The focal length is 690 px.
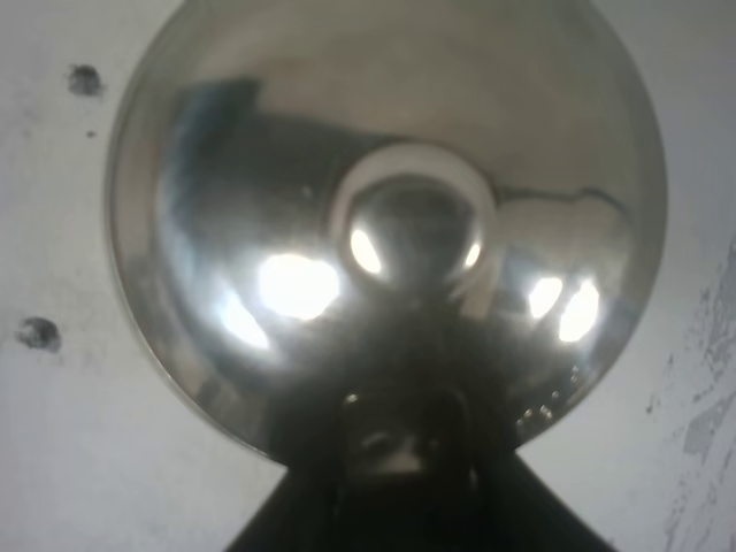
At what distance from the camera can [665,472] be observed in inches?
8.20

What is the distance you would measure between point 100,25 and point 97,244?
6.2 centimetres

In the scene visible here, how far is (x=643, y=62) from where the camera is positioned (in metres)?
0.21

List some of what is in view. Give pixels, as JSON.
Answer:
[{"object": "lid knob", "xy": [406, 224]}]

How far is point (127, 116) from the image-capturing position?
188 mm

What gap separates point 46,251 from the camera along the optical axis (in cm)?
19.9

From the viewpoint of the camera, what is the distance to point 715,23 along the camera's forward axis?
0.678 ft

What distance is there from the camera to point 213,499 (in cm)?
20.2

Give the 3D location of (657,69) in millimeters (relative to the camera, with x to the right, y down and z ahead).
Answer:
(86, -62, 206)

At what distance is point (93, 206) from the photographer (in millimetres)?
199

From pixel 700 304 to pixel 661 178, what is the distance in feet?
0.13

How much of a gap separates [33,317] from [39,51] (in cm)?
7.5

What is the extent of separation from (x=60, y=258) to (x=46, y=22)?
2.62 inches

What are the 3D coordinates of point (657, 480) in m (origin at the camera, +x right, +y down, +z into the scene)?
(0.086, 0.059, 0.208)

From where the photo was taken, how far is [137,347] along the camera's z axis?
0.657 feet
